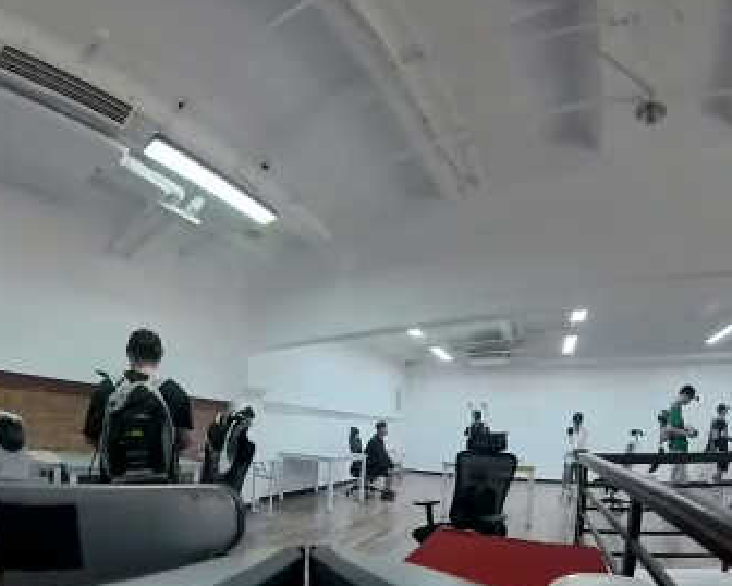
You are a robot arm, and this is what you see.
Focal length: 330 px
In terms of distance from the camera, does pixel column 125, row 142 exceed pixel column 314, row 212? Answer in JSON.
Answer:
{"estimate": false}
If I'm looking through this camera, how far away is pixel column 179, row 212, in metres? Answer in JSON.
Answer:
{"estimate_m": 2.20}
What is the distance between the camera and pixel column 415, row 321, in metres? Answer in JSON.
Answer:
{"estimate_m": 2.87}
How far is pixel column 55, row 436 from where the picture was taken, in metres? Answer in JSON.
Answer:
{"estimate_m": 1.78}
Estimate the distance between the camera and pixel column 273, row 192. Measure in metres. Answer in JSON.
Answer:
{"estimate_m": 2.89}
Pixel column 164, row 332 is less than 4 metres from camera, true? Answer in JSON.
Answer:
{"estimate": true}
